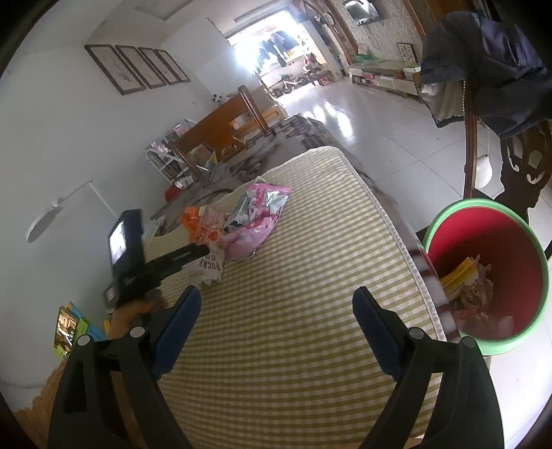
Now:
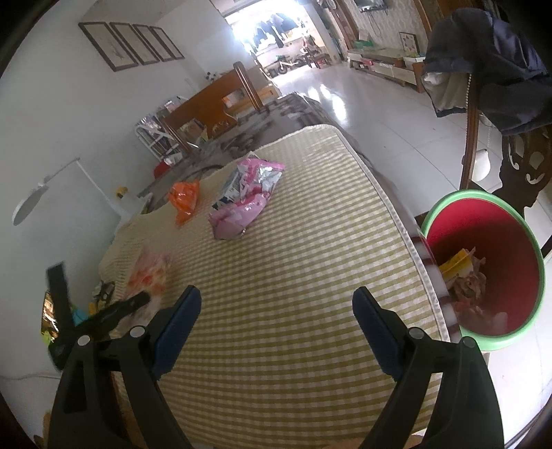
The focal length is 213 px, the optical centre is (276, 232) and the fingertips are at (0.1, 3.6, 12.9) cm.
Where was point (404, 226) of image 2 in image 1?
[403, 241]
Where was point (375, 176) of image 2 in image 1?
[375, 194]
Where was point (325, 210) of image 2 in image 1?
[329, 230]
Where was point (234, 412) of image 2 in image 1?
[245, 420]
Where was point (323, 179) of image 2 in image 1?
[327, 200]
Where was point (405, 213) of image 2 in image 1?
[405, 228]
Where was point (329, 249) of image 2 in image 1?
[333, 267]
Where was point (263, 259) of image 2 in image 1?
[272, 278]
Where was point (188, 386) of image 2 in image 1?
[201, 397]
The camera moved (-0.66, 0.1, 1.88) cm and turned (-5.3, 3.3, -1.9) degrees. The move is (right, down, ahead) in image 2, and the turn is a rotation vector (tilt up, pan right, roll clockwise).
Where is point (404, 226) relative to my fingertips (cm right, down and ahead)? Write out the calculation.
Match in image 1: (403, 241)
Lens distortion: noticeable, but triangulation still works here
With the camera's turn undone = (403, 241) rotated by (5.3, -3.3, 1.9) degrees = (387, 225)
Parallax in x = 387 - 404 = -17 px
Pixels from centre = 387 - 276 = 111 px
Depth = (focal length * move right - pixels from centre * move ahead) / parallax = (213 * (-0.66) - 111 * 1.88) / (-17) = (-140.58 - 208.68) / (-17) = -349.26 / (-17) = 20.5 cm
Right of the camera: about 14.2 cm
Down from the camera: about -0.8 cm
Offset = (right, down, depth) - fingertips = (14.2, -0.8, 20.5) - (0.1, 3.6, 12.9) = (14.1, -4.4, 7.6) cm
Between the fingers? no
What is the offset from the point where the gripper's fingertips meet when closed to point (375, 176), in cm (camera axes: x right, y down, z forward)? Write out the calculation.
Match in image 1: (375, 194)
Lens distortion: too large to triangulate
Depth: about 25.7 cm
Right of the camera: about 13.3 cm
Down from the camera: about -7.6 cm
Offset = (right, down, depth) - fingertips = (13.3, -7.6, 25.7) - (0.1, 3.6, 12.9) = (13.2, -11.2, 12.8) cm
Between the fingers? no
